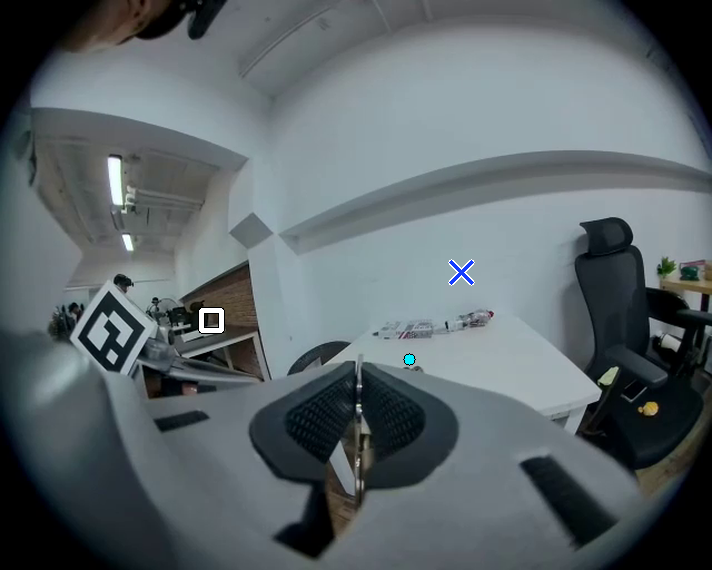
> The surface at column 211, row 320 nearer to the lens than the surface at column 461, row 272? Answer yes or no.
no
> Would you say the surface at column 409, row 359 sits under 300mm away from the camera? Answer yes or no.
no
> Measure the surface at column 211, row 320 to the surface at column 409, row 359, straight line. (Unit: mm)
3319mm
